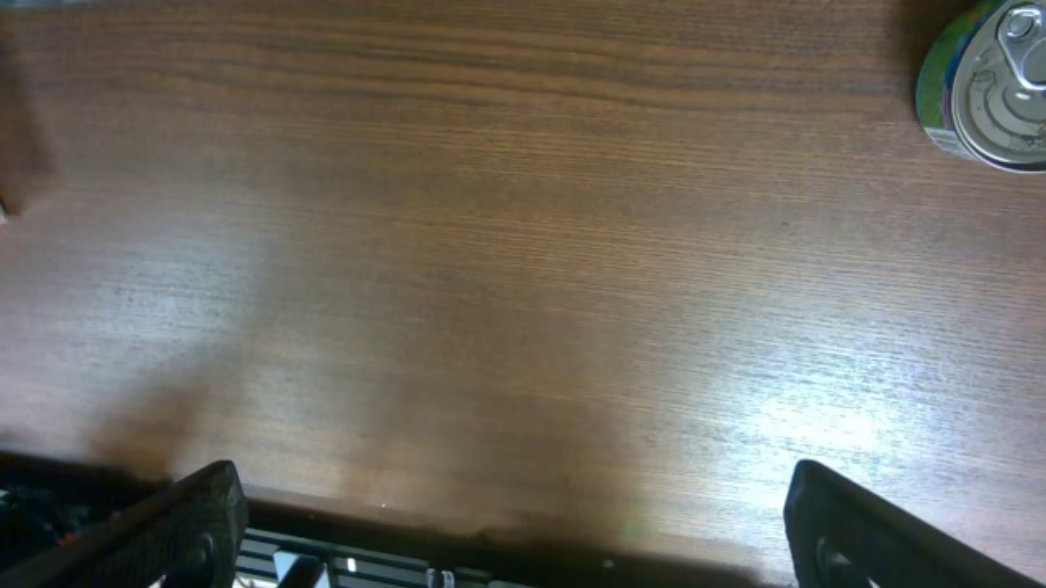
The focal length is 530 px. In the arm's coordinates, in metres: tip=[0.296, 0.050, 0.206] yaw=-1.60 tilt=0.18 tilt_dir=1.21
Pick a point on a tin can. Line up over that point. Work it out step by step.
Tin can: at (983, 75)
Going straight down, the gripper lands at: (586, 216)
Error right in the picture ≈ 0.157 m
Error up in the picture ≈ 0.072 m
Picture right, in the arm's axes = (cos(yaw), sin(yaw)) = (cos(-1.60), sin(-1.60)) = (-0.029, -1.000)
Picture up, in the arm's axes = (-sin(yaw), cos(yaw)) = (1.000, -0.029)
Move = error right × picture right + error up × picture up = 0.157 × (-0.029, -1.000) + 0.072 × (1.000, -0.029) = (0.067, -0.159) m
Goal = tip + move = (0.296, 0.050) + (0.067, -0.159) = (0.363, -0.109) m
Distance to move = √(0.067² + (-0.159)²) = 0.173 m
Lined up already (within 0.02 m)? 0.173 ≥ 0.02, so no
